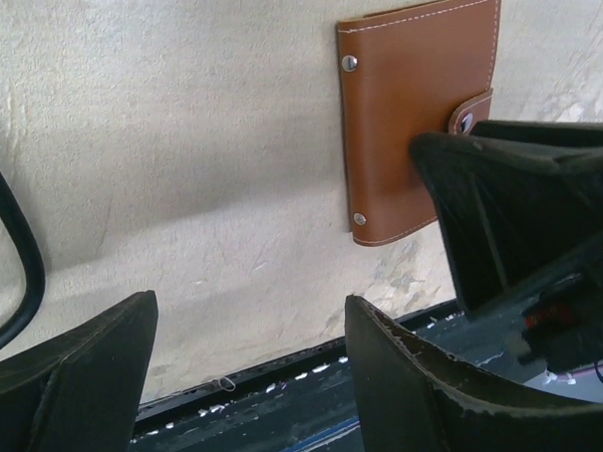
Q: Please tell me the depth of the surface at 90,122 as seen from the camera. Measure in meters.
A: 0.14 m.
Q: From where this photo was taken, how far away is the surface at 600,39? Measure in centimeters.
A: 28 cm.
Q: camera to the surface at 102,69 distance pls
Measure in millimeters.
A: 136 mm.
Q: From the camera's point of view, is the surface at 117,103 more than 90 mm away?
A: Yes.
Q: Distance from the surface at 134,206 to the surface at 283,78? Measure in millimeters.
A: 78 mm.
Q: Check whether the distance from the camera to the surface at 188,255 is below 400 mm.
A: Yes.
